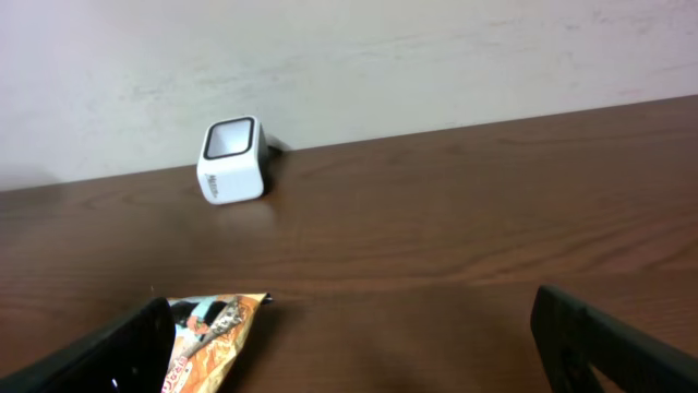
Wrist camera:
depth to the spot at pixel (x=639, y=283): 0.271 metres
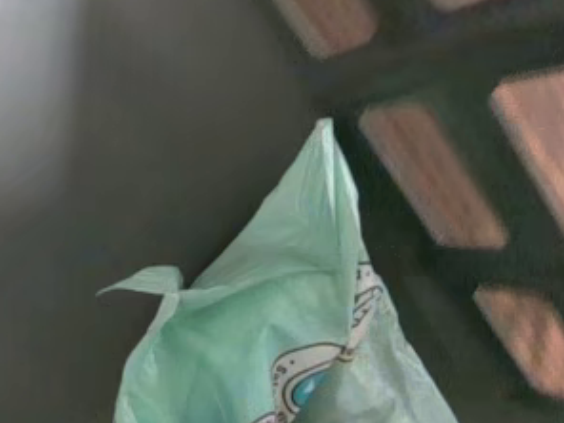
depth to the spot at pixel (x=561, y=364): 0.101 metres
